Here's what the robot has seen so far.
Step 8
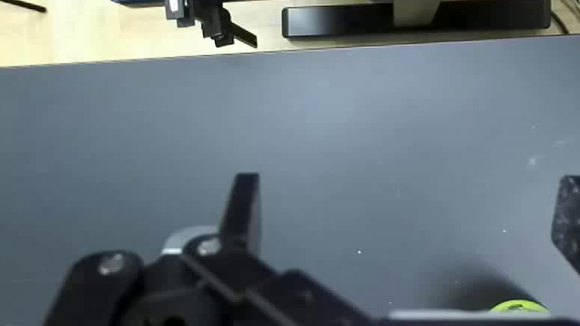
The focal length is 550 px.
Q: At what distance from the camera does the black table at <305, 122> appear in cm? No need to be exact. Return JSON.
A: {"result_cm": 57}
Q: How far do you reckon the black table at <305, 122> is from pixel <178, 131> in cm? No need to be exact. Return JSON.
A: {"result_cm": 14}
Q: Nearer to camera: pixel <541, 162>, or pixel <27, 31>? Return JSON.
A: {"result": "pixel <541, 162>"}
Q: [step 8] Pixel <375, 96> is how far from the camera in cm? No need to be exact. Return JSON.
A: {"result_cm": 55}
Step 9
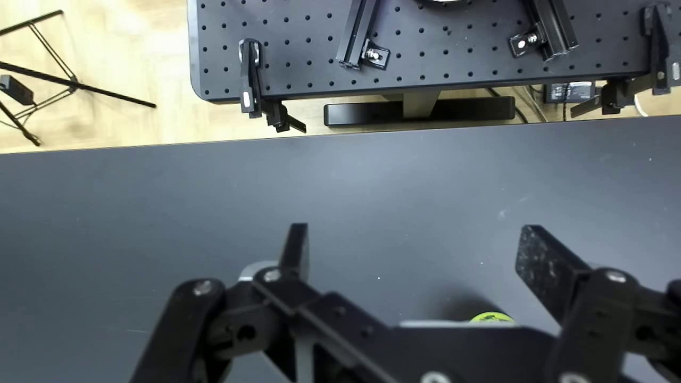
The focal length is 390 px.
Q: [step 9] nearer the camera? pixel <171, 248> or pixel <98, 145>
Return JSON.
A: {"result": "pixel <171, 248>"}
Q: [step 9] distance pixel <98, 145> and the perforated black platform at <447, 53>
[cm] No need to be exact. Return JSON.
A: {"result_cm": 145}
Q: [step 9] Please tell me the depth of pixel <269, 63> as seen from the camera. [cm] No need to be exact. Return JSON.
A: {"result_cm": 54}
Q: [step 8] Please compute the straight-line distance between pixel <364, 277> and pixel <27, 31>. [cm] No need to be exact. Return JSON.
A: {"result_cm": 127}
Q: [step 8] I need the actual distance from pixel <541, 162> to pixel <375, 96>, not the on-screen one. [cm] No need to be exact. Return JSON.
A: {"result_cm": 17}
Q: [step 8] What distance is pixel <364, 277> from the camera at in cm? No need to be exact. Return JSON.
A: {"result_cm": 57}
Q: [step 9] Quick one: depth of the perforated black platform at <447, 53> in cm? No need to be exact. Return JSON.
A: {"result_cm": 51}
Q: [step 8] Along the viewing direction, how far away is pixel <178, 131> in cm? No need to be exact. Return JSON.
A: {"result_cm": 59}
